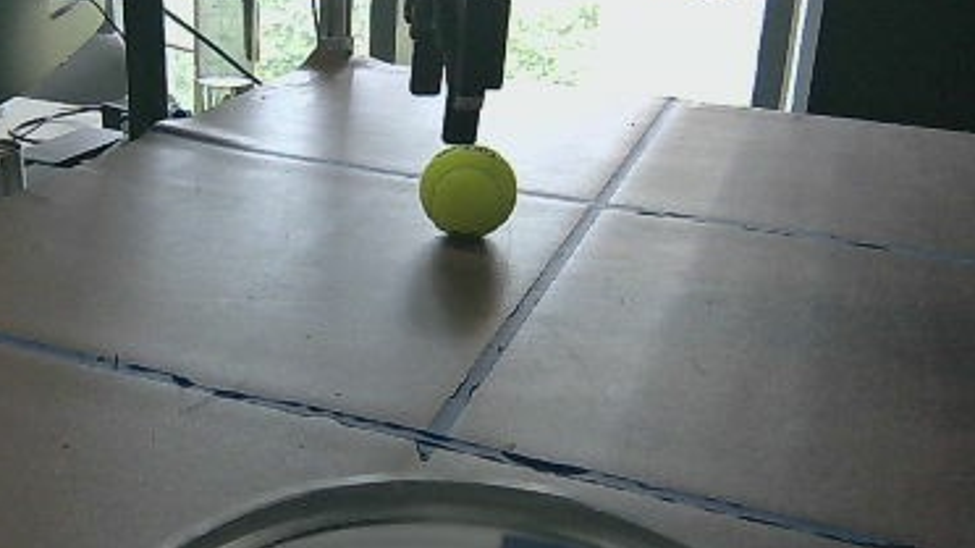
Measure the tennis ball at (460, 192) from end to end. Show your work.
True size ~ 6.6 cm
Edge pixels: (420, 192), (517, 192)
Apparent size = 517 - 420 = 97 px
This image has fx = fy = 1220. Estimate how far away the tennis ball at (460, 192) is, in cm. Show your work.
Depth = focal length * true size / apparent size = 1220 * 6.6 / 97 = 83.0 cm
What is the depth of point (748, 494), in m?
0.545
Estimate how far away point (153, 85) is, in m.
1.224
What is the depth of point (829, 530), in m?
0.519
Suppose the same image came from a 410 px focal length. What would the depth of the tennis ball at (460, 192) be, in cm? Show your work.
Depth = focal length * true size / apparent size = 410 * 6.6 / 97 = 27.9 cm
